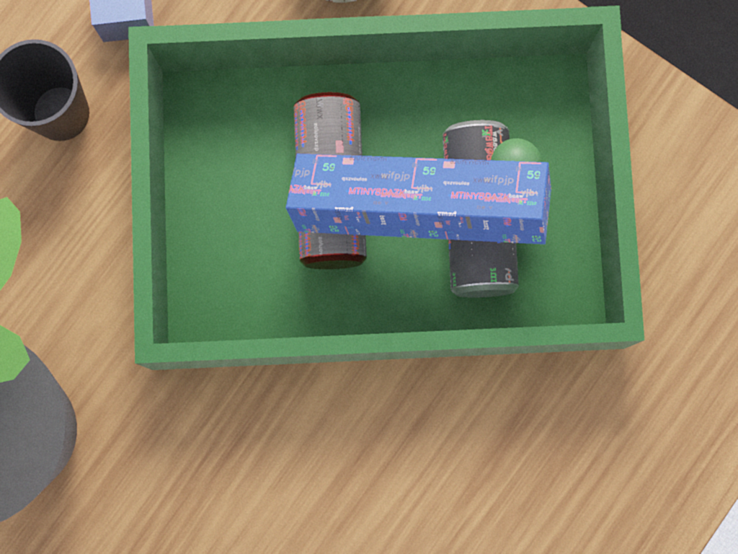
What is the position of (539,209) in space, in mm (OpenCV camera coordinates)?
(120, -47, 874)

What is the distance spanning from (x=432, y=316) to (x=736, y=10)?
0.80 metres

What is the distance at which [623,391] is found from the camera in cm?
99.4

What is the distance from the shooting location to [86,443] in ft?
3.24

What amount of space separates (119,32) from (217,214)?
0.557ft

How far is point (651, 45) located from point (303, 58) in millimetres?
953

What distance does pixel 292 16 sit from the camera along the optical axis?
1.04 m

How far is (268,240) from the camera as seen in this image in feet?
3.31

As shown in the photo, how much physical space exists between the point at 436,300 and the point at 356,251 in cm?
8.5

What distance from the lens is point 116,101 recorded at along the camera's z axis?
102.8 cm

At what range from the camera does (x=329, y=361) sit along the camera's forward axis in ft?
3.26

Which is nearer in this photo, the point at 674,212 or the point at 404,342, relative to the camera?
the point at 404,342

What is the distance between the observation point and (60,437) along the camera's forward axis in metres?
0.86

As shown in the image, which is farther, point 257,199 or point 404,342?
point 257,199

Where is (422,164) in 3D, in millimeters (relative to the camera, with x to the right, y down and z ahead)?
(39, -82, 909)

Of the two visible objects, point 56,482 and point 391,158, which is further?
point 56,482

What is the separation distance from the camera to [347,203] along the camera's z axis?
0.91 m
